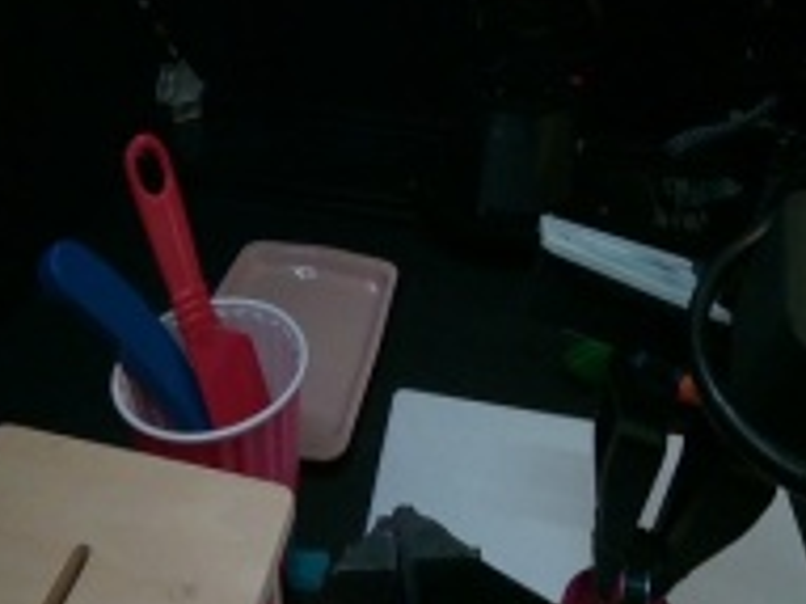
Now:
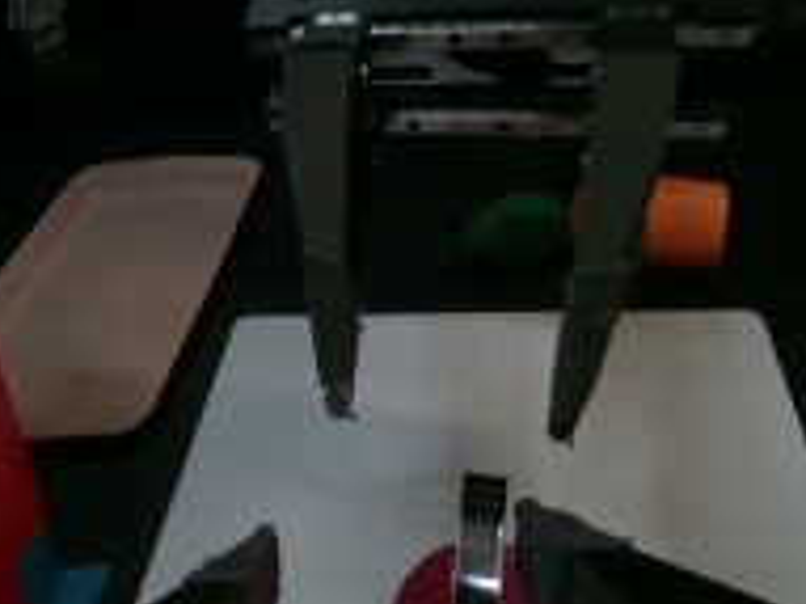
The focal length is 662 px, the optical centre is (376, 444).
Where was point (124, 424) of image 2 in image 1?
[325, 455]
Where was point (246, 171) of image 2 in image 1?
[388, 273]
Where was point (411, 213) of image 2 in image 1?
[518, 331]
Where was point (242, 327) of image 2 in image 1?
[401, 397]
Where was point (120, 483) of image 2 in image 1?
[325, 497]
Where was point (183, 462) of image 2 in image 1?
[371, 490]
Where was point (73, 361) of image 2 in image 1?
hidden
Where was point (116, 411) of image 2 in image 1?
[313, 443]
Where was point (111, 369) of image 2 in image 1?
[302, 411]
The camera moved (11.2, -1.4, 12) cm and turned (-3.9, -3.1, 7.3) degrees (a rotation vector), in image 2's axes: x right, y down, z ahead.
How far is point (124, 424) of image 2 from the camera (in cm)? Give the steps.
Same point in image 1: (325, 455)
Lens distortion: small
With the camera's turn undone = (325, 455) rotated by (3.9, 3.1, -7.3) degrees = (360, 414)
Shift in x = 360 − 124 = 236 px
Pixels from centre = 360 − 376 = -16 px
Depth = (focal length × move right − pixels from centre × move ahead) / shift = (662 × 11.2 − (-16) × 12) / 236 = (7414.4 − (-192)) / 236 = 7606.4 / 236 = 32.2 cm
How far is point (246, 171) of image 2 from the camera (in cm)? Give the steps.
Same point in image 1: (388, 273)
Lens distortion: small, but non-square pixels can throw off triangulation
Estimated depth ≈ 44.5 cm
